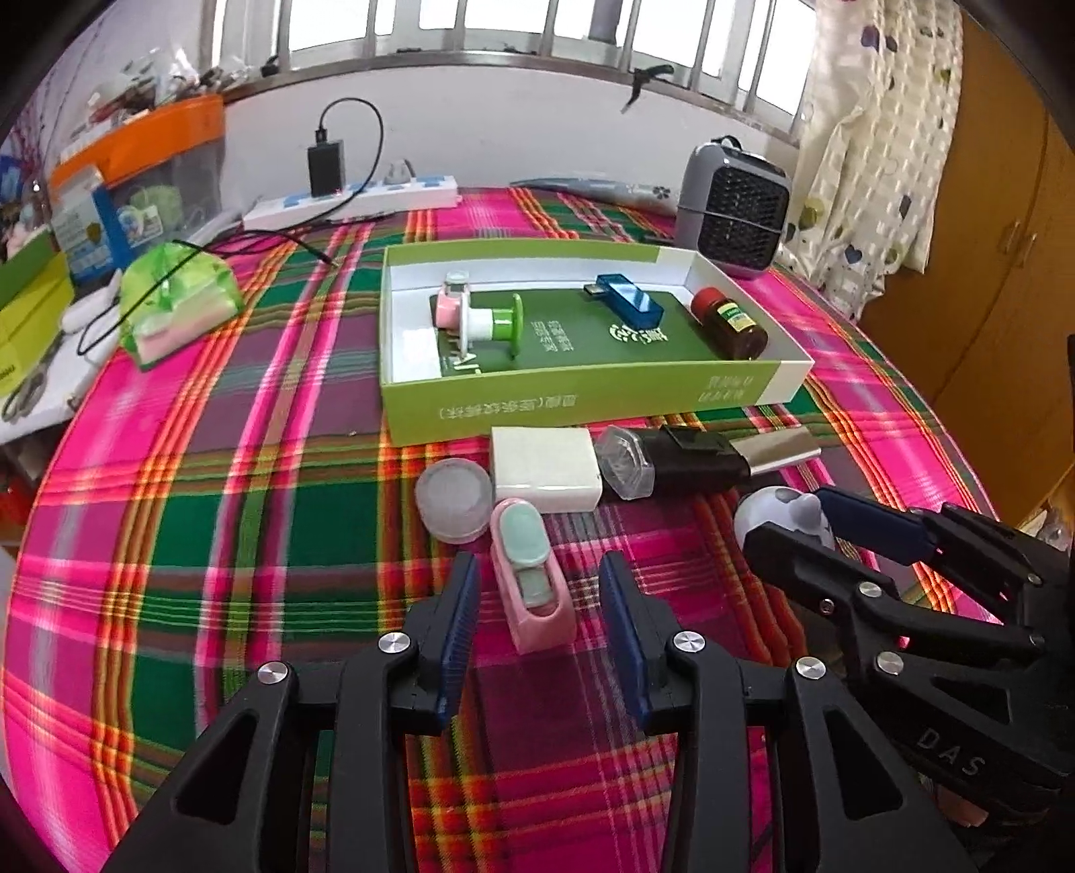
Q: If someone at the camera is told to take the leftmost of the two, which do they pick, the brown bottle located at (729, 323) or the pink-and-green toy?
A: the pink-and-green toy
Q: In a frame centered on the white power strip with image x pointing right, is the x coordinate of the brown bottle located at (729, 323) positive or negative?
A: positive
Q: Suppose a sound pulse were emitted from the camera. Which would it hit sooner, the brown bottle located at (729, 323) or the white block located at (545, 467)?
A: the white block
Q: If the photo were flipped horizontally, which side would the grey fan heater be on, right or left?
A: left
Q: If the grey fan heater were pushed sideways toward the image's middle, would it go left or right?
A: left
